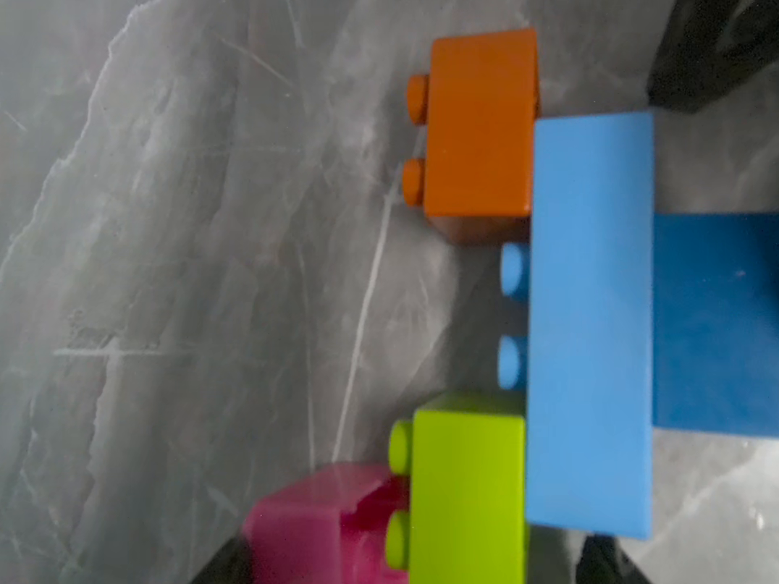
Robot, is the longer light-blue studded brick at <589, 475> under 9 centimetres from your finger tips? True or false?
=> True.
